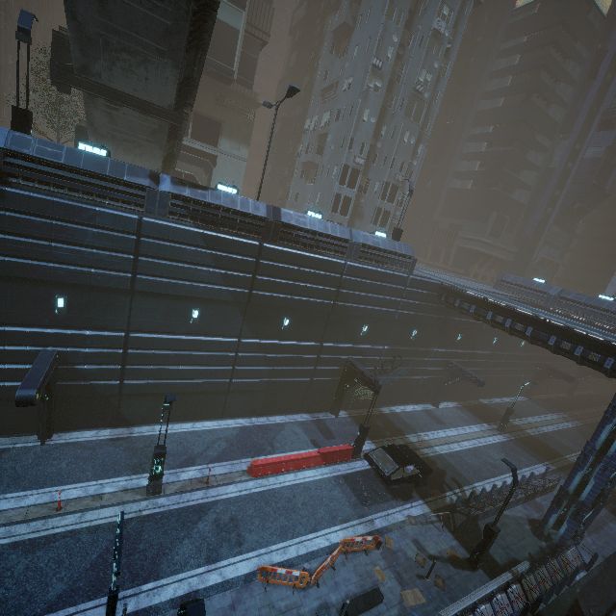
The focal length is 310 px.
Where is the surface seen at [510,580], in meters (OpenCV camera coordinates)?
(9.41, 12.67, 14.30)

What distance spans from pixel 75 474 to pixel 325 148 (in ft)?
118

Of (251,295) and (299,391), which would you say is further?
(299,391)

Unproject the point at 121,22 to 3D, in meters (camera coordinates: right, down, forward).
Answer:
(-7.41, -11.36, 12.26)

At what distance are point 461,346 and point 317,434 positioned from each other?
17.3 metres

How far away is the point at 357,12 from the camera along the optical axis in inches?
1390

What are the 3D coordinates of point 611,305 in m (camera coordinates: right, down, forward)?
(26.74, -0.21, 27.12)

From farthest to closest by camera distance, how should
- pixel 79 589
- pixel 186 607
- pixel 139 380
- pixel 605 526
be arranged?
pixel 605 526 > pixel 139 380 > pixel 79 589 > pixel 186 607

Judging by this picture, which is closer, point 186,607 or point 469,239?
point 186,607

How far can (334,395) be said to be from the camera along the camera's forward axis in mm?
24531

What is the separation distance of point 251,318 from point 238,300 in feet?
5.14

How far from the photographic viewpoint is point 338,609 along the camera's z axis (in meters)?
11.9

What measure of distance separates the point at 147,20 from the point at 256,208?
27.8ft

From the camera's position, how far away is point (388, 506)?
680 inches

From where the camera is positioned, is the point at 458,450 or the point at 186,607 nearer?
the point at 186,607

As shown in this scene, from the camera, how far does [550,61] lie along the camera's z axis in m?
41.6

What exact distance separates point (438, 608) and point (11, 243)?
23390 millimetres

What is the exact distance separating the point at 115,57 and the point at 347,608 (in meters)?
24.7

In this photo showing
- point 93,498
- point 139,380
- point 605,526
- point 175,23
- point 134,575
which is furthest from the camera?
point 605,526

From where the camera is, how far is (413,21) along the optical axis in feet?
106

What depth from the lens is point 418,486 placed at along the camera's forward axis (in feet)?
58.1

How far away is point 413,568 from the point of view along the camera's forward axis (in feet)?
46.9

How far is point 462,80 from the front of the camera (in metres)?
49.2
